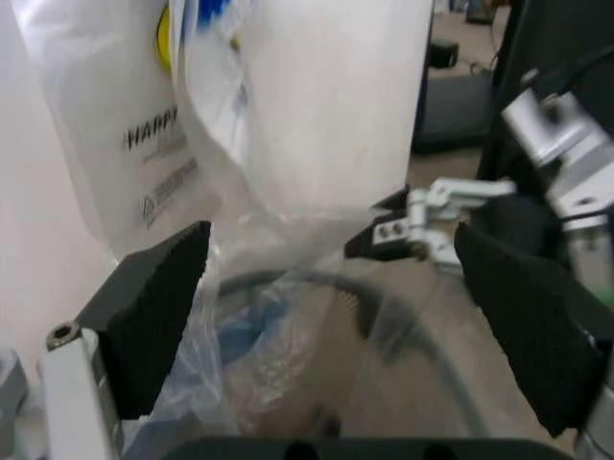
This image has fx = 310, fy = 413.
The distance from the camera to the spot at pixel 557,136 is 17.6 cm.
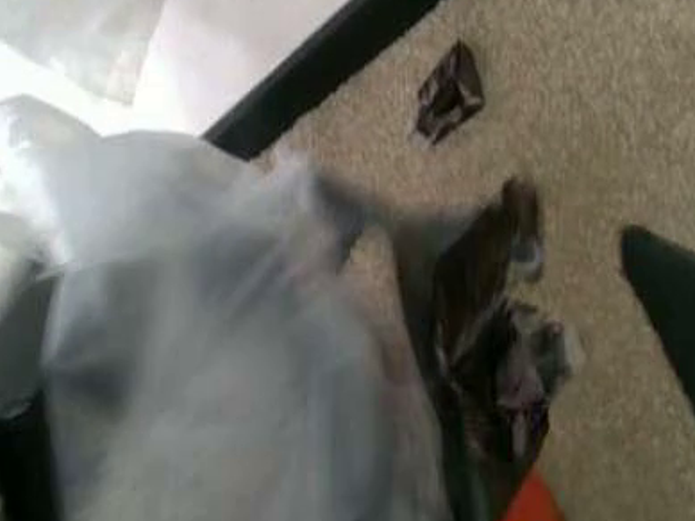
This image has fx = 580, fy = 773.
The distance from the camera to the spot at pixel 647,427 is 32.1 cm.
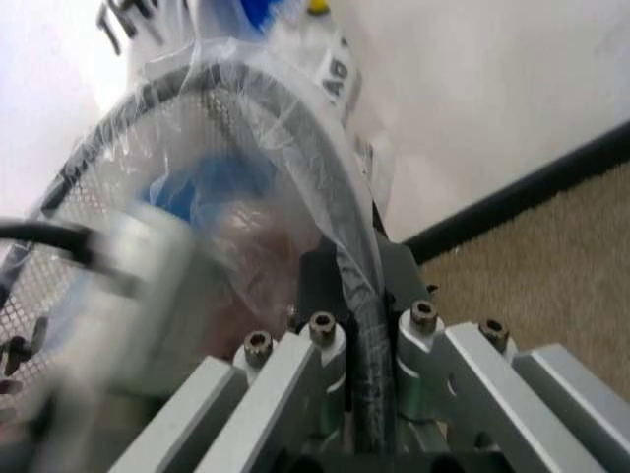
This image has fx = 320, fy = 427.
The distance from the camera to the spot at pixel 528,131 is 40.4 cm.
